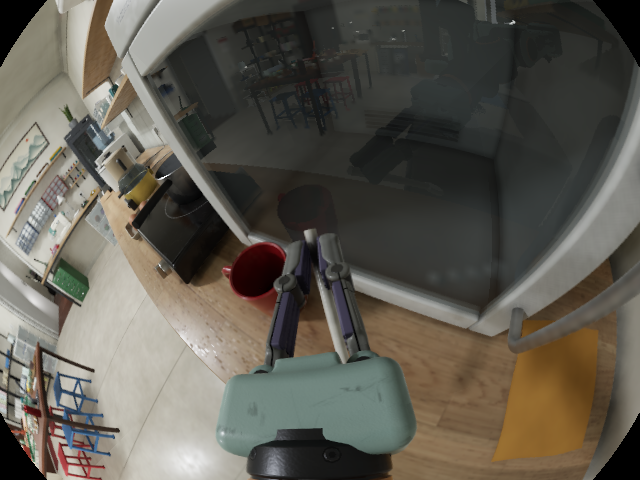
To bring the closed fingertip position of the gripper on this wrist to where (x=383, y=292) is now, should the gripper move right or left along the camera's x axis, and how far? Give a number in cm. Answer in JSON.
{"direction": "right", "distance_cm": 7.6}

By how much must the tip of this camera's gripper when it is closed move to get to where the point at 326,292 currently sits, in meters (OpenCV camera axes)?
(0.007, 0.021, 0.009)

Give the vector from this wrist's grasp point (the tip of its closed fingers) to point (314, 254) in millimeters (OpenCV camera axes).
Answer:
(0, -4, 10)

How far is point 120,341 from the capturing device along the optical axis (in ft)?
4.232

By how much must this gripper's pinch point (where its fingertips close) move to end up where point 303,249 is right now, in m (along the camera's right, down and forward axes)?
(-0.007, -0.007, 0.001)

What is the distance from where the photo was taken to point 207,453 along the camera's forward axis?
0.720m

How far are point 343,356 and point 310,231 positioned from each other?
0.288 feet

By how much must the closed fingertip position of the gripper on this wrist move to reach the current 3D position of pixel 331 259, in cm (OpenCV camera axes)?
(0.9, -0.3, -1.7)

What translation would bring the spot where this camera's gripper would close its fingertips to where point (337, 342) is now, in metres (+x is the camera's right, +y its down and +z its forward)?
(0.015, 0.055, 0.006)

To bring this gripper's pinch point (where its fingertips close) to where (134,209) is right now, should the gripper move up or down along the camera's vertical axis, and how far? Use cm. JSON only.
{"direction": "up", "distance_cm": 13.4}

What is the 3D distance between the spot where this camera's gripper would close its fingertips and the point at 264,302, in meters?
0.124

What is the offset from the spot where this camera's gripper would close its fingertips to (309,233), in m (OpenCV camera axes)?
(-0.004, -0.017, 0.011)

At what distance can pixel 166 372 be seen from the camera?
42.41 inches

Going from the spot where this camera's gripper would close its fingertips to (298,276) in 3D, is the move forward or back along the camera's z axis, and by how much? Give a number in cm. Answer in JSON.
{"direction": "back", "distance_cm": 1.9}

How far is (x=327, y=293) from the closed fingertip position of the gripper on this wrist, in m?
0.024

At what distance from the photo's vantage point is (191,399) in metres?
0.949

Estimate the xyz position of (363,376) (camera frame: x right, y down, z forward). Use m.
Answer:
(0.011, 0.034, 0.047)

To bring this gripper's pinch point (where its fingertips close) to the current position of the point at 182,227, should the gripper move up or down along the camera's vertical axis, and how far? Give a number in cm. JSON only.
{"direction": "up", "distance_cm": 3.7}
